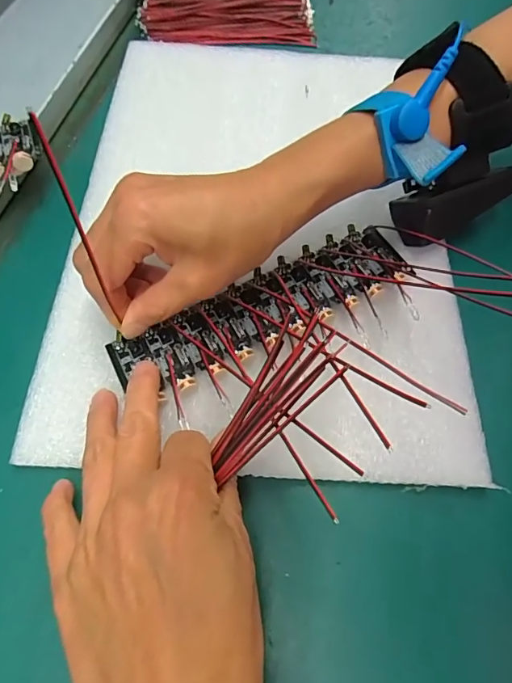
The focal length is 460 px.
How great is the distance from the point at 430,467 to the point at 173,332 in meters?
0.139

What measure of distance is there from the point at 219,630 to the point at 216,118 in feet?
0.978

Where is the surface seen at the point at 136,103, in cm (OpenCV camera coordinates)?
(-8.4, -16.9, 31.5)

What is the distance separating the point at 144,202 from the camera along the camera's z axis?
0.599 feet

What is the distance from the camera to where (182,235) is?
7.46 inches

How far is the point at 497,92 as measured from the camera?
0.669 feet

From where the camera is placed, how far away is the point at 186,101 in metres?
0.319

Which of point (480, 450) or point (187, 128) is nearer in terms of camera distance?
point (480, 450)

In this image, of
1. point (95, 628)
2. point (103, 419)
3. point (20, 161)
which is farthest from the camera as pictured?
point (20, 161)

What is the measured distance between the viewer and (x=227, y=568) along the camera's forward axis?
0.151 meters

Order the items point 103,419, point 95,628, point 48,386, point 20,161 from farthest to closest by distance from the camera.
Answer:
point 20,161 → point 48,386 → point 103,419 → point 95,628

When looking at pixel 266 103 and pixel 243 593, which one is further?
pixel 266 103

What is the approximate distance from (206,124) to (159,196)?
0.512 ft

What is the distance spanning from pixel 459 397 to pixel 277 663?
0.142 m

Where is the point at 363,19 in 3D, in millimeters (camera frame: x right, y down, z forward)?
(94, -282, 385)

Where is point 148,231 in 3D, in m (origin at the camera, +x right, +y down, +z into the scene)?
(-0.044, -0.045, 0.184)

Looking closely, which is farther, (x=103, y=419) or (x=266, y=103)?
(x=266, y=103)

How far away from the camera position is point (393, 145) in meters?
0.202

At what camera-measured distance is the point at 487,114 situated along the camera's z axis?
0.680ft

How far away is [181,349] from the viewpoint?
233mm

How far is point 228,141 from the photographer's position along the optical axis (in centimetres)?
30.6

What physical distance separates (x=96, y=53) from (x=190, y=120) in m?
0.104

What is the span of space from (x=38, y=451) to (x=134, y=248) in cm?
10.4
